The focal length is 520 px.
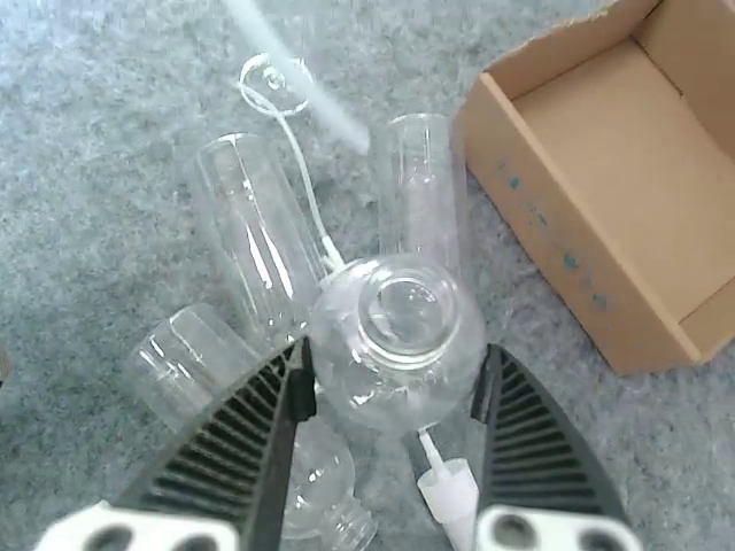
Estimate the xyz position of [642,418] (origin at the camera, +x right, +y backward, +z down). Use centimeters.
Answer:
(13.0, -25.5, 6.9)

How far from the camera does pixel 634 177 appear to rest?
299 mm

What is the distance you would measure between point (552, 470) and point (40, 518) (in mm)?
204

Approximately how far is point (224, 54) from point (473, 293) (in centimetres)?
18.3

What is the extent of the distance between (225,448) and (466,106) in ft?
0.676

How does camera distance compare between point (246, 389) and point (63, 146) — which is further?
point (63, 146)

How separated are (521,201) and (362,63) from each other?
0.121 m

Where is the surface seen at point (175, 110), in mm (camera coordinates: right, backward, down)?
(-103, -263, -84)

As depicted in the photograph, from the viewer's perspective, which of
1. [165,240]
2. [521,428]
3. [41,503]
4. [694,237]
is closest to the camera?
[521,428]

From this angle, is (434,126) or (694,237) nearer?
(434,126)

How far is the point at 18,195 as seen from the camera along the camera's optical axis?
9.30 inches

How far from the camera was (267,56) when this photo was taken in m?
0.282

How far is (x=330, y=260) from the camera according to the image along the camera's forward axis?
0.252 m

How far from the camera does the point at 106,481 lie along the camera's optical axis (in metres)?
0.208

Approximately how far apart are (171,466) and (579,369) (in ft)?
0.713

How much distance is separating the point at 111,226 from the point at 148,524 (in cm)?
19.8

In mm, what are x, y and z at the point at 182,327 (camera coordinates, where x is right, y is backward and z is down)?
(-87, -229, 22)

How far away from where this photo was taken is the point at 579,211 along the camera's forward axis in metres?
0.222

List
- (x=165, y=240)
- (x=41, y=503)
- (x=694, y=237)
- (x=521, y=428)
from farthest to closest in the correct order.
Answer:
(x=694, y=237) > (x=165, y=240) > (x=41, y=503) > (x=521, y=428)

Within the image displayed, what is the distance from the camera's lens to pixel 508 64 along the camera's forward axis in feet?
0.822

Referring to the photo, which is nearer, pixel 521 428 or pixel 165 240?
pixel 521 428

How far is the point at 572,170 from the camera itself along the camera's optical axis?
292mm

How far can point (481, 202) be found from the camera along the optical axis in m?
0.277
